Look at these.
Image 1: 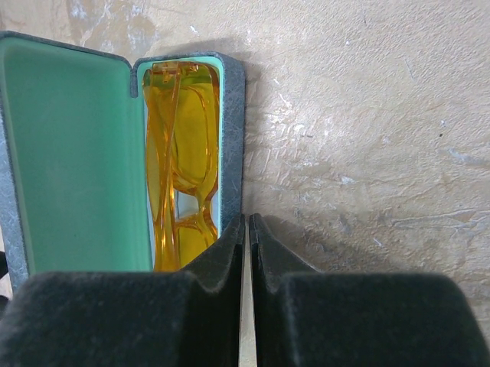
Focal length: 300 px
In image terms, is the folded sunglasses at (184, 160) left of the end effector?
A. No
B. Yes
B
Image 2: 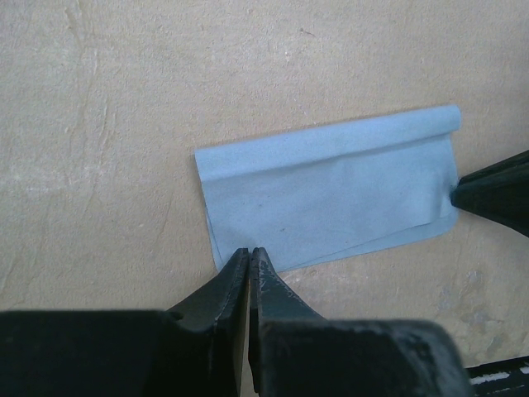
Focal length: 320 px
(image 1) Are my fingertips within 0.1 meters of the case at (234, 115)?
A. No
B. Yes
B
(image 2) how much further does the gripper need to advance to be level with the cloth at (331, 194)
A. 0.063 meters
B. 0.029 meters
B
